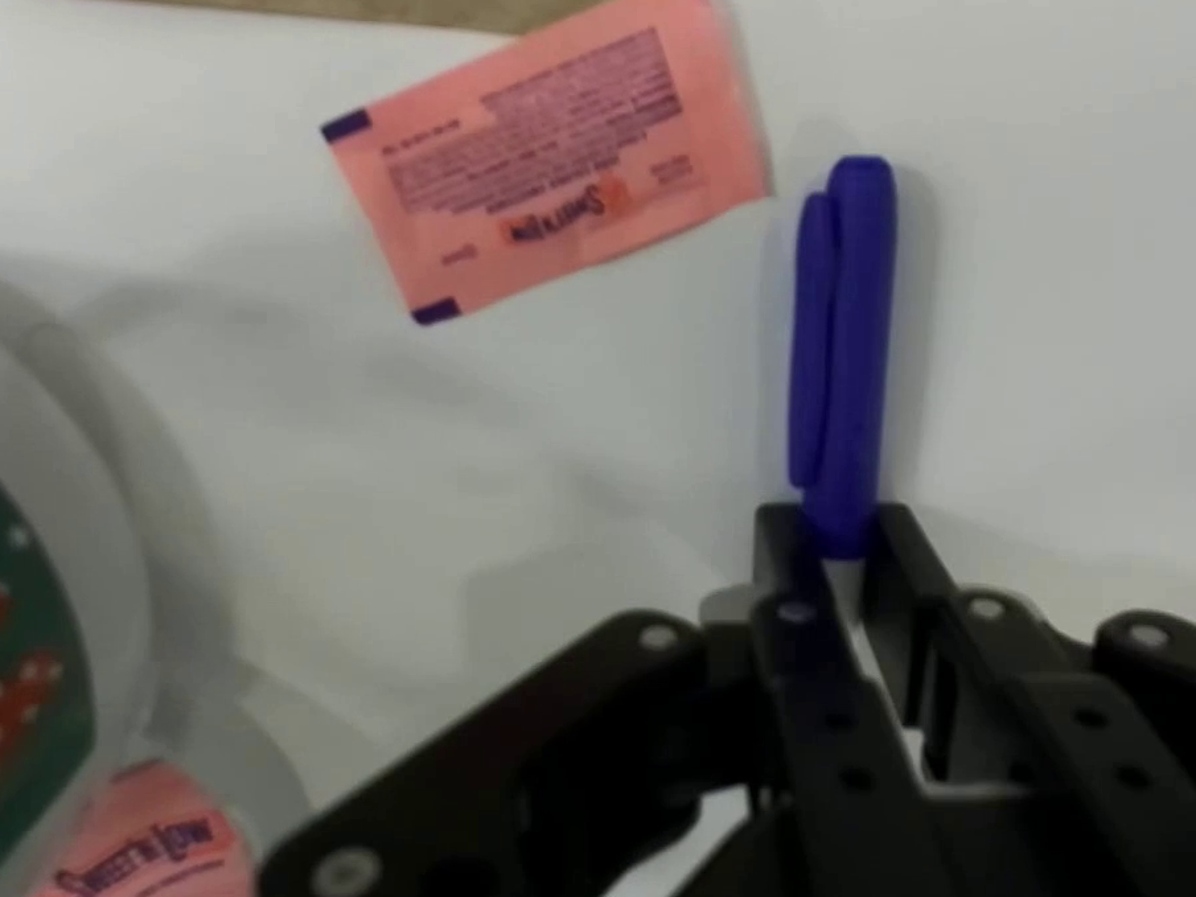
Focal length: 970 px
**Need to know how long the marker located at (857, 344) is before moving on. Report lengths in cm.**
6.4 cm, roughly.

**Could you tell me the width of the marker located at (857, 344), in cm?**
I'd say 1.5 cm.

**How far away from the viewer does the marker located at (857, 344) sit, in cm?**
Around 14.6 cm.

